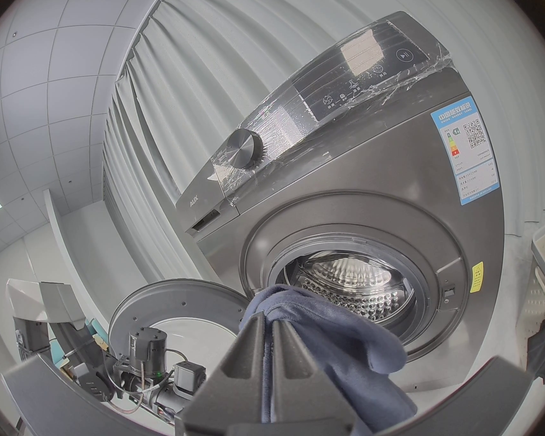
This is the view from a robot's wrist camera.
Tell me the distance from the viewpoint to the surface at column 167, row 190. In mm, please. No need to be exact.
1176
depth of the surface at column 329, row 208
In mm, please. No need to be exact.
226
Roughly how much farther back than the surface at column 372, row 94 is the surface at column 207, row 197, in mm? No need to be exact.
180
Say the depth of the surface at column 223, row 117. In mm, please. No need to be exact.
821
Pick the nearer of the surface at column 184, row 346 and the surface at column 119, row 293.
surface at column 184, row 346
Checking: how far is the surface at column 119, row 293 from the surface at column 184, row 346, in mm? No need to be exact.
3755
